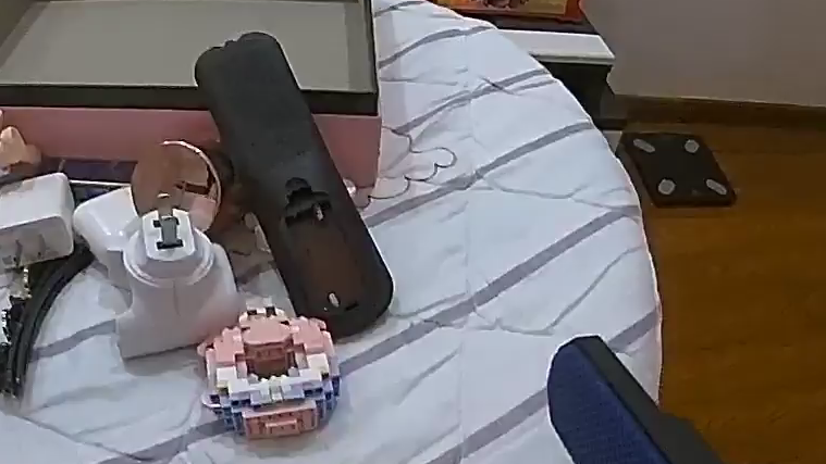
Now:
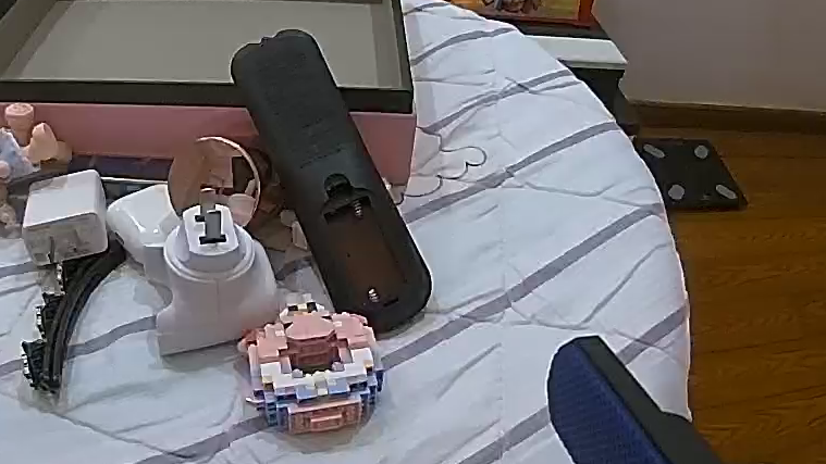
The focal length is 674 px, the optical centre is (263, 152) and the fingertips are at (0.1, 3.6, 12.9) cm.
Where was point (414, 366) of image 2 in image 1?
[373, 371]
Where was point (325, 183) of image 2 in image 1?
[286, 187]
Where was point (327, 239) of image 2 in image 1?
[288, 243]
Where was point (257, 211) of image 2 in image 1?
[219, 214]
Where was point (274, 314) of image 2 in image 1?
[233, 318]
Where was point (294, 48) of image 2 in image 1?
[258, 51]
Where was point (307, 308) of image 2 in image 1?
[266, 312]
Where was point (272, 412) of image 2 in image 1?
[228, 416]
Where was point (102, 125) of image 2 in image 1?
[69, 128]
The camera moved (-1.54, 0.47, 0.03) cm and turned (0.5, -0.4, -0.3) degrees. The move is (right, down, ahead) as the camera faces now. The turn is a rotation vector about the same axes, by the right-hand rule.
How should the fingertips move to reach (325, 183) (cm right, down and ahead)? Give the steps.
Match in image 1: (286, 187)
Lens distortion: small
Corrected for the turn = (286, 187) rotated by (-0.5, 0.4, 0.3) degrees = (291, 193)
Parallax in x = 291 − 325 = -34 px
Pixels from centre = 291 − 263 = 28 px
Depth = (focal length × move right − pixels from centre × move ahead) / parallax = (674 × (-1.54) − 28 × 0.03) / (-34) = (-1037.96 − 0.84) / (-34) = -1038.8 / (-34) = 30.6 cm
Right of the camera = (x − centre x) × depth / focal length = (325 − 263) × 30.6 / 674 = 2.8 cm
Down from the camera = (y − centre y) × depth / focal length = (183 − 152) × 30.6 / 674 = 1.4 cm
Offset = (right, down, depth) − fingertips = (2.8, 1.4, 30.6) − (0.1, 3.6, 12.9) = (2.7, -2.2, 17.7) cm
Would closing now pinch that exact spot? no
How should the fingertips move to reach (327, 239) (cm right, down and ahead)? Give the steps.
Match in image 1: (288, 243)
Lens distortion: small
Corrected for the turn = (288, 243) rotated by (-0.5, 0.4, 0.3) degrees = (292, 249)
Parallax in x = 292 − 327 = -35 px
Pixels from centre = 292 − 263 = 29 px
Depth = (focal length × move right − pixels from centre × move ahead) / parallax = (674 × (-1.54) − 29 × 0.03) / (-35) = (-1037.96 − 0.87) / (-35) = -1038.83 / (-35) = 29.7 cm
Right of the camera = (x − centre x) × depth / focal length = (327 − 263) × 29.7 / 674 = 2.8 cm
Down from the camera = (y − centre y) × depth / focal length = (239 − 152) × 29.7 / 674 = 3.8 cm
Offset = (right, down, depth) − fingertips = (2.8, 3.8, 29.7) − (0.1, 3.6, 12.9) = (2.7, 0.2, 16.8) cm
Would closing now pinch that exact spot? no
